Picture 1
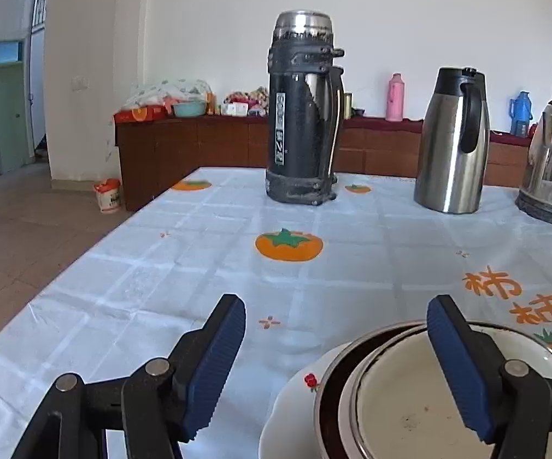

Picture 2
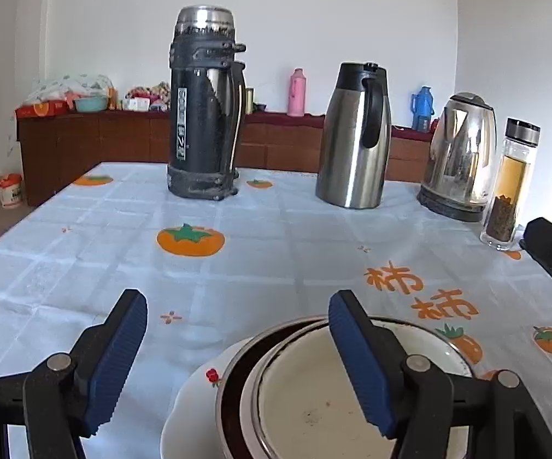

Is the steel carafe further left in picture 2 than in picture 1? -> yes
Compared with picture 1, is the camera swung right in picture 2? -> yes
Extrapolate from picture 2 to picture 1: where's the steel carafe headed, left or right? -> right
